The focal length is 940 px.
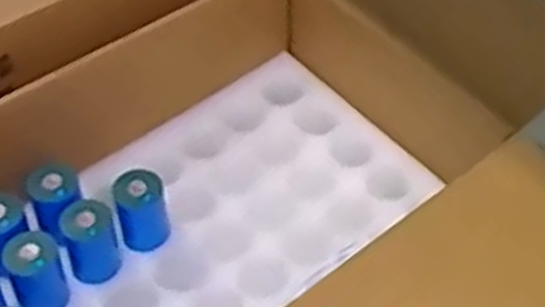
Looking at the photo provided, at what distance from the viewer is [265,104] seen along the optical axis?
3.014ft

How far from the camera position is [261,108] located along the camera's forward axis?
915mm

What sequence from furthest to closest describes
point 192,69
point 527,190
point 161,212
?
point 192,69 > point 161,212 > point 527,190

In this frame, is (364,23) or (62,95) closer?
(62,95)

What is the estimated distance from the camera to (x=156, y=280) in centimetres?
79.0

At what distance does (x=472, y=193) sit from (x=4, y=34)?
0.431 m

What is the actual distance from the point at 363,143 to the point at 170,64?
0.627 ft

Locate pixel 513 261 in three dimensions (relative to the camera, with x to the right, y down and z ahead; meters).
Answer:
(0.157, 0.071, 0.601)

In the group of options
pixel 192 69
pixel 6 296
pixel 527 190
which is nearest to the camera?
pixel 527 190

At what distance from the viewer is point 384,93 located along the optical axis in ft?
3.125

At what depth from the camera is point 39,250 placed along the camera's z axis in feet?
2.430

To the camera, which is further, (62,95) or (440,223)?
(62,95)

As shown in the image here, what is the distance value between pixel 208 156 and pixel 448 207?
292mm

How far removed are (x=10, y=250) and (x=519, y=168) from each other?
0.387m

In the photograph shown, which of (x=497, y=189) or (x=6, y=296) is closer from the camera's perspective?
(x=497, y=189)

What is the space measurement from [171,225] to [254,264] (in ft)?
0.266

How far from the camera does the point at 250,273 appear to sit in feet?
2.598

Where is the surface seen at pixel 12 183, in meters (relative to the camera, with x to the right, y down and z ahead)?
(-0.219, 0.025, 0.826)

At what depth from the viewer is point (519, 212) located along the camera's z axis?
62.9 centimetres

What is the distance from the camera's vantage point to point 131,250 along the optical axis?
0.807 meters

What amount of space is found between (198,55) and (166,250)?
0.184 m

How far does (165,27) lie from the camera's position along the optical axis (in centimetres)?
83.9

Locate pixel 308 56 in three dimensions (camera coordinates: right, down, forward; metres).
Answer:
(0.037, -0.100, 0.965)
